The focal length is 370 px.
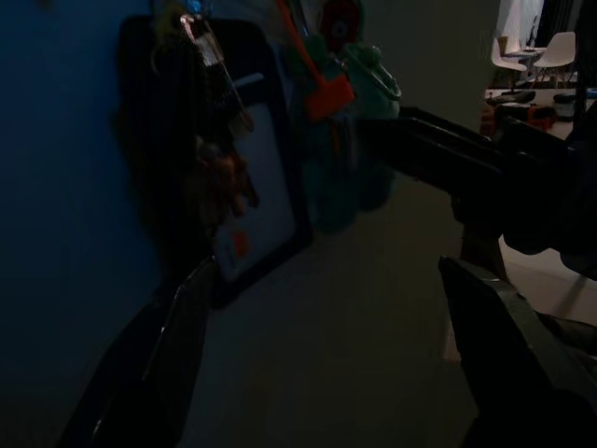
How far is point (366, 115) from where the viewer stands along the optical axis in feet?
0.627

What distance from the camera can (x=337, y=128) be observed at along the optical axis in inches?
7.50

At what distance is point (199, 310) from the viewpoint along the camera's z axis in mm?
96

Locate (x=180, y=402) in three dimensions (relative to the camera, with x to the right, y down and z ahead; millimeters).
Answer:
(-25, 38, 79)

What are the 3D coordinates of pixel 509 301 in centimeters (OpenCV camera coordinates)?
(4.5, 1.6, 7.8)

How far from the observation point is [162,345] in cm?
7.1

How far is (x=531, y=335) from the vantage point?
7.2 centimetres

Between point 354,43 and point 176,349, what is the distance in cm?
17.6

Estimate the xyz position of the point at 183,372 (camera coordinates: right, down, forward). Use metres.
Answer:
(-0.025, 0.033, 0.082)

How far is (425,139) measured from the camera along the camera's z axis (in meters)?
0.189

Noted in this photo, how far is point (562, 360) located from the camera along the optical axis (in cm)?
6.7

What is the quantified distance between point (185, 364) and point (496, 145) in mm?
184

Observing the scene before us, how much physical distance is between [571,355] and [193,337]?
0.261 feet

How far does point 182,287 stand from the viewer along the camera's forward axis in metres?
0.086

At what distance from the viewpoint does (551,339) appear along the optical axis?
0.071 metres
